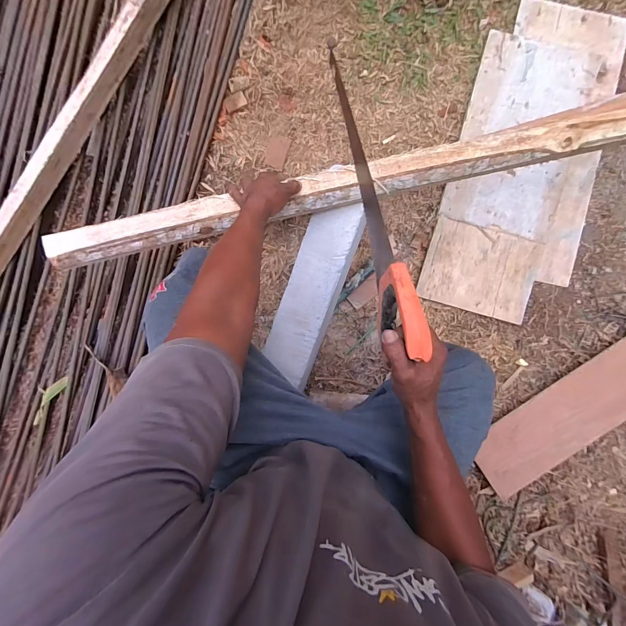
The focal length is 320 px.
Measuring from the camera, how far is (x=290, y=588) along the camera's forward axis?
18.8 centimetres

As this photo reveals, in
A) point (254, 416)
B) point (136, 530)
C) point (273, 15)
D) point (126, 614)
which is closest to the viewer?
point (126, 614)

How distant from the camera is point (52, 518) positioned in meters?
0.157

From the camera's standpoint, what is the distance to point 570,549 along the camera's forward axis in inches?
36.85

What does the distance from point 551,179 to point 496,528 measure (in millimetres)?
1006

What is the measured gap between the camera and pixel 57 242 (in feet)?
1.912

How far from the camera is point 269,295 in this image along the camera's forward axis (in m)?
0.914

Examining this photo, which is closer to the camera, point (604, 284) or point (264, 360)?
point (264, 360)

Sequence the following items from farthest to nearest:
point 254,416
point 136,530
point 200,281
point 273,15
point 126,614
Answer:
point 273,15
point 254,416
point 200,281
point 136,530
point 126,614

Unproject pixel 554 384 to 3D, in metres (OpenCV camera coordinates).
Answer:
(0.691, 0.203, 0.905)

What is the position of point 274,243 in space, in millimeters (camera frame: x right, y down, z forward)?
(-111, -200, 907)

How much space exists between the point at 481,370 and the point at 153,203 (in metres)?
0.878

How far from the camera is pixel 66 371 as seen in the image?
88.4 cm

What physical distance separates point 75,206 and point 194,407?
949 millimetres

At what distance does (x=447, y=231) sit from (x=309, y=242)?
1.498ft

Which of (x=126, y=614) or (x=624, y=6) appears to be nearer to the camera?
(x=126, y=614)

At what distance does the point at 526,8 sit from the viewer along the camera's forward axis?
0.922 meters

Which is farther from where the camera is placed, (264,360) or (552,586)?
(552,586)

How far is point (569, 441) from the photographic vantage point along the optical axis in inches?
35.76

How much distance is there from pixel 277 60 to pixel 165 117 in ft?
1.161

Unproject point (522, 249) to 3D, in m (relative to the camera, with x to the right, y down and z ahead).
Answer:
(0.586, -0.179, 0.889)

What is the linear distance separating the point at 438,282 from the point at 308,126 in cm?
57.6

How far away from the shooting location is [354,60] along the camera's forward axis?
0.903 metres
